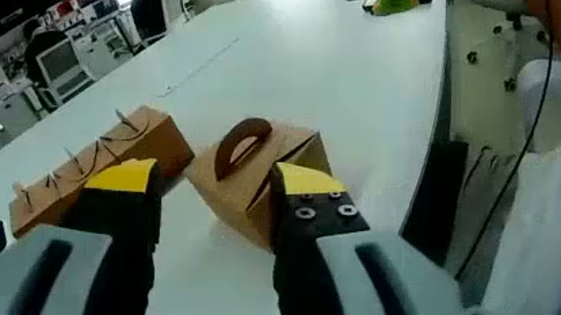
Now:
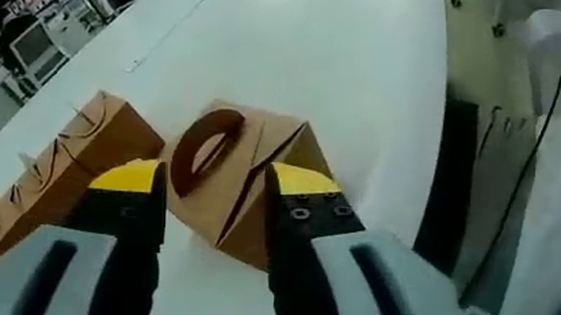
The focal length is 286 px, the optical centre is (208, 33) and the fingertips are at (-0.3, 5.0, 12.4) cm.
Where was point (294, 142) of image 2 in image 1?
[305, 148]
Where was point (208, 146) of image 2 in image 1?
[243, 144]
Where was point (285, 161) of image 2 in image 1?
[294, 162]
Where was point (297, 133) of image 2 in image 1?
[308, 140]
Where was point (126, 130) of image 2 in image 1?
[164, 140]
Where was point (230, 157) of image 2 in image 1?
[258, 155]
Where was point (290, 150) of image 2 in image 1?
[301, 154]
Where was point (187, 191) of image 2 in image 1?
[225, 175]
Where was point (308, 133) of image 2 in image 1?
[317, 141]
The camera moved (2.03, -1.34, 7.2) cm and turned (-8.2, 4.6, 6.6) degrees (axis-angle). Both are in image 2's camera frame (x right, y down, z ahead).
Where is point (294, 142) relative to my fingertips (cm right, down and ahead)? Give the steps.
Same point in image 1: (305, 148)
Lens distortion: large, but it mostly cancels out here
Without the rotation = (305, 148) rotated by (8.2, -4.6, -6.6) degrees = (286, 91)
Disparity in y = 91 - 142 = -51 px
Pixels from centre = 91 - 33 = 58 px
Depth = (focal length × move down - pixels from centre × move ahead) / disparity = (286 × (-1.34) - 58 × 7.2) / (-51) = (-383.24 - 417.6) / (-51) = -800.84 / (-51) = 15.7 cm
Right of the camera ≈ 5.2 cm
Down from the camera ≈ 6.6 cm
Offset = (right, down, depth) - fingertips = (5.2, 6.6, 15.7) - (-0.3, 5.0, 12.4) = (5.5, 1.6, 3.3) cm
Would closing now pinch that exact spot? no
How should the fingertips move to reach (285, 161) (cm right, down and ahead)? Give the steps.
Same point in image 1: (294, 162)
Lens distortion: large, but it mostly cancels out here
Without the rotation = (294, 162) rotated by (8.2, -4.6, -6.6) degrees = (277, 105)
Disparity in y = 105 - 161 = -56 px
Pixels from centre = 105 - 33 = 72 px
Depth = (focal length × move down - pixels from centre × move ahead) / disparity = (286 × (-1.34) - 72 × 7.2) / (-56) = (-383.24 - 518.4) / (-56) = -901.64 / (-56) = 16.1 cm
Right of the camera ≈ 4.8 cm
Down from the camera ≈ 8.0 cm
Offset = (right, down, depth) - fingertips = (4.8, 8.0, 16.1) - (-0.3, 5.0, 12.4) = (5.1, 3.0, 3.7) cm
Would closing now pinch that exact spot? no
